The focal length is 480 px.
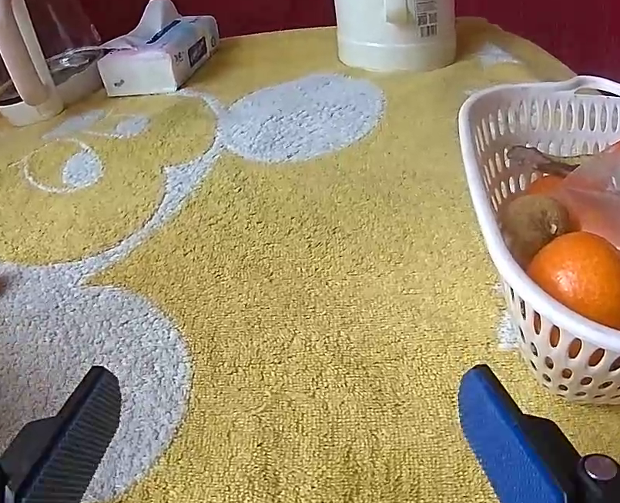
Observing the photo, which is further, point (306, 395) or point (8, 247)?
point (8, 247)

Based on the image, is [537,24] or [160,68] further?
[537,24]

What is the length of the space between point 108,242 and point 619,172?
26.9 cm

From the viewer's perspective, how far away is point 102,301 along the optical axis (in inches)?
9.02

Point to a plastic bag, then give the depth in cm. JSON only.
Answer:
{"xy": [611, 202], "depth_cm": 14.8}

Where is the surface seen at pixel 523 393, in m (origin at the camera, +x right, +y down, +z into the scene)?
(0.082, 0.054, 0.163)

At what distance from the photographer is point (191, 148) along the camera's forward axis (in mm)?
343

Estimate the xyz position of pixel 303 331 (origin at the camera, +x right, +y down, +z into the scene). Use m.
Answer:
(-0.003, 0.034, 0.201)

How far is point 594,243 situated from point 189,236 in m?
0.207

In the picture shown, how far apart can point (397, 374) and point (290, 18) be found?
0.914m

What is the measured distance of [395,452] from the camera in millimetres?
153

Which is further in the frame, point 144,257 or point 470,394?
point 144,257

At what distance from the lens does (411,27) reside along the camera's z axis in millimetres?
394

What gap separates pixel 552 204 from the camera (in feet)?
0.476

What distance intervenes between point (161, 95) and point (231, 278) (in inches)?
11.56

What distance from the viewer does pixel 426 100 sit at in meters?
0.357

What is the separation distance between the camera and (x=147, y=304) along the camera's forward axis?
0.736ft

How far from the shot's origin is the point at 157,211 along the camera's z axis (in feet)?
0.940
